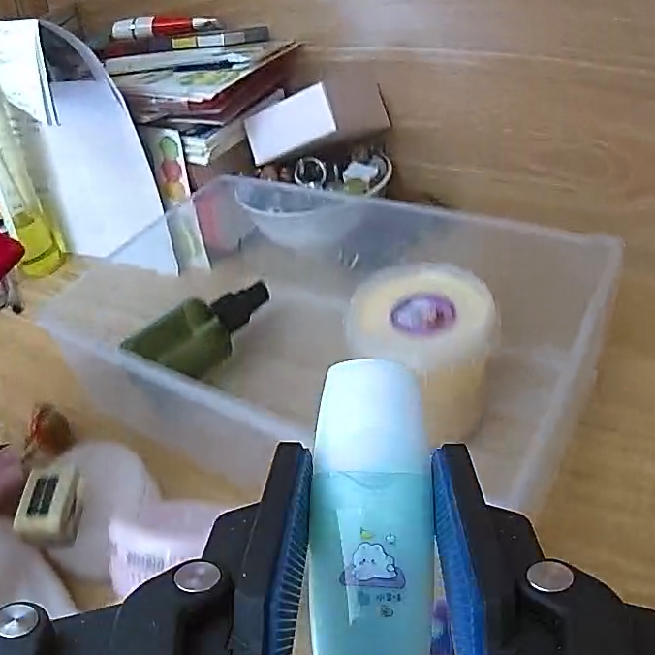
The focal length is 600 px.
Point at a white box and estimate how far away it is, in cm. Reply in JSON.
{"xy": [345, 108], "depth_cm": 37.1}
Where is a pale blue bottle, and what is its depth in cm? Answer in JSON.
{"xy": [372, 492], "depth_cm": 11.0}
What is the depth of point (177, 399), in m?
0.240
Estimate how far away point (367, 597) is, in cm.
10.0
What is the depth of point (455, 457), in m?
0.113
